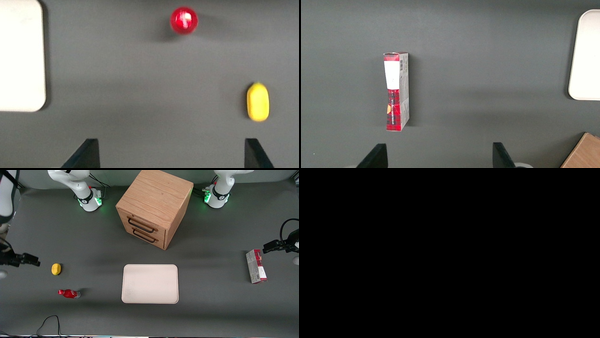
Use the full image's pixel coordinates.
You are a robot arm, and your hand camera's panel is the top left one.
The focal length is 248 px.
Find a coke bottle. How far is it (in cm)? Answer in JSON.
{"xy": [184, 19], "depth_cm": 40.6}
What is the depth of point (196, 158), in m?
0.601
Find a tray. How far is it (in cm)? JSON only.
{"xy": [8, 52], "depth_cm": 56.4}
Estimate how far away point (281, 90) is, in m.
0.582
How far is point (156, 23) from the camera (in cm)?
56.0
